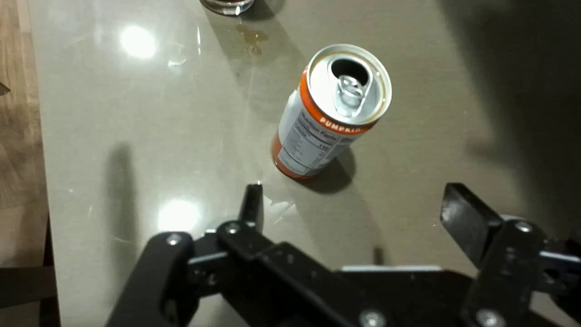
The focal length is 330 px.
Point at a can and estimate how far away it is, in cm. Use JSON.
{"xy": [337, 103], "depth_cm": 19.9}
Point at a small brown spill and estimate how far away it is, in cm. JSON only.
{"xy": [255, 37], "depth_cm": 34.9}
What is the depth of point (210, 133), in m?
0.310
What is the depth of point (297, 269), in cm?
8.5
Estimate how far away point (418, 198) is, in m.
0.335
